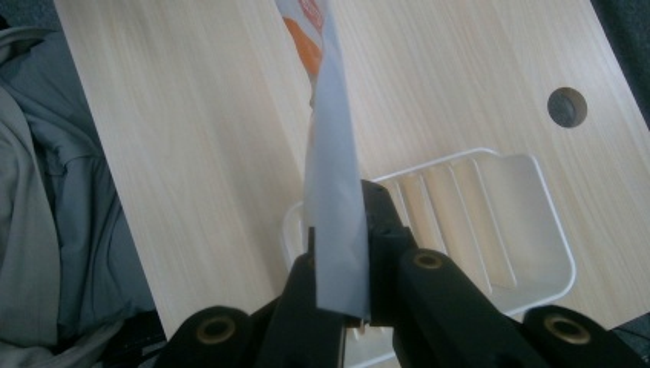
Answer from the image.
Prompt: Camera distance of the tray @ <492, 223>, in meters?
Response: About 0.310 m

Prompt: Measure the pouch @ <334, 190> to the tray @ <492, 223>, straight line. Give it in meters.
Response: About 0.283 m

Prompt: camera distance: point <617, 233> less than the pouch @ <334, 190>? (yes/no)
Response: No

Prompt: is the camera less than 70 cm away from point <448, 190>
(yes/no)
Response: Yes

